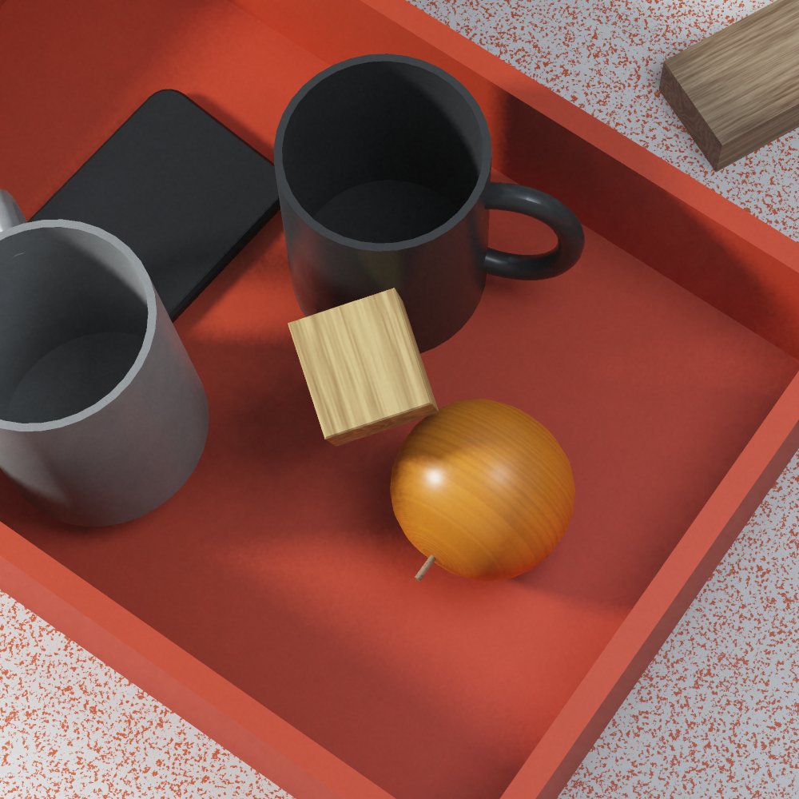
[request] What would you say the width of the block @ (363, 367) is?
[reply] Around 4.1 cm across.
[request] How much distance lies between the mug @ (78, 360) and the block @ (363, 367), point to point?
[reply] approx 14.1 cm
